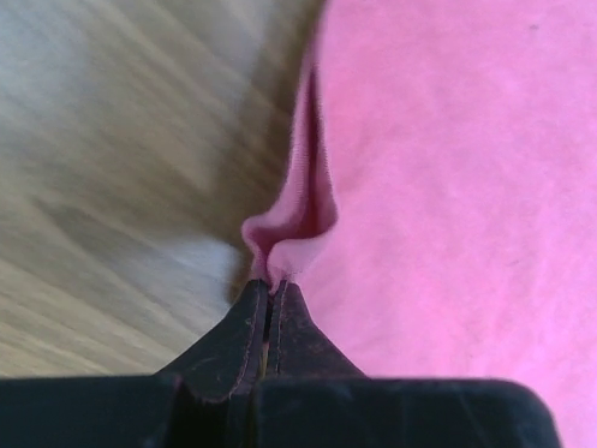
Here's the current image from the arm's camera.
How far is pixel x=531, y=52 from where the picture was taken?
Around 0.155 m.
Depth estimate for pixel x=457, y=371, please.
The depth is 0.221 m.
Range to pixel x=4, y=71?
0.118 m or so.
Where along the depth axis is pixel x=365, y=352, counting from the camera?
It's 0.199 m away.
Depth reading at pixel x=142, y=350?
Around 0.173 m.
How far is pixel x=457, y=371 away from pixel x=365, y=352?
Approximately 0.054 m.
Say the depth of pixel x=276, y=76.
It's about 0.137 m away.
